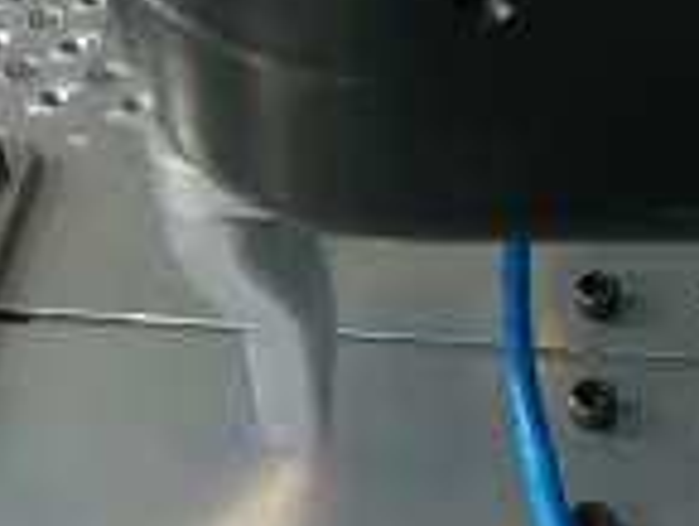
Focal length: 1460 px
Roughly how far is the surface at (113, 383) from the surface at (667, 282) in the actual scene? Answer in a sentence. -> My estimate is 4.7 in.
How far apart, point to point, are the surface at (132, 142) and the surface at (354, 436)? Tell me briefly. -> Around 4.1 in.
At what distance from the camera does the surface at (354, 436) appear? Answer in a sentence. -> That's 11.4 in.
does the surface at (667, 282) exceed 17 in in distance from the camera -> No.
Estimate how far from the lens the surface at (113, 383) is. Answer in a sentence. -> The camera is 11.9 in from the surface at (113, 383).
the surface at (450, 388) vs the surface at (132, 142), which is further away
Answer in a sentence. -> The surface at (132, 142) sits farther back.
